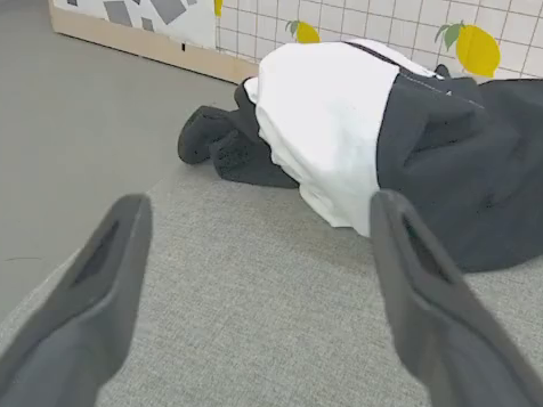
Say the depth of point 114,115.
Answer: 1214 millimeters
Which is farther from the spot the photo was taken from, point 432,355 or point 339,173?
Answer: point 339,173
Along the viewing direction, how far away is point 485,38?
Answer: 993 millimeters
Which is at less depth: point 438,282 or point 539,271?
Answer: point 438,282
